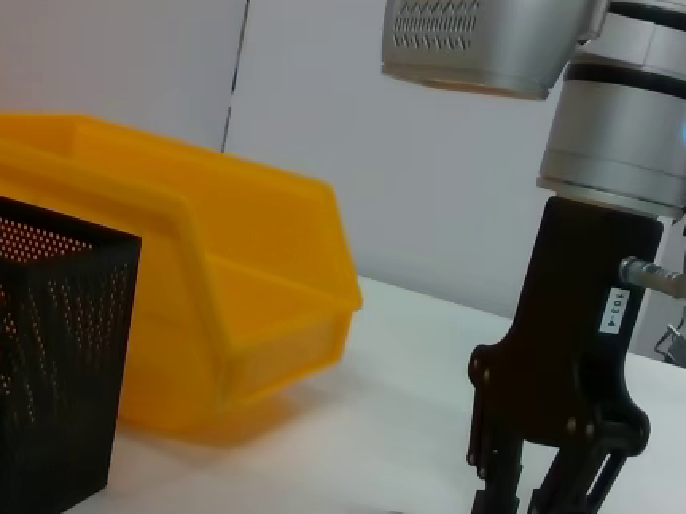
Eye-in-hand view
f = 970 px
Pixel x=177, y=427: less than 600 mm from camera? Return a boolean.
True
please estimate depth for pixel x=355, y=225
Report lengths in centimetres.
88.0
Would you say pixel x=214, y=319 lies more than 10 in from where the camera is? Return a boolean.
True
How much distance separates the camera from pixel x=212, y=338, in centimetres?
43.0
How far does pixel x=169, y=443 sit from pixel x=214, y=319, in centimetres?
7.3
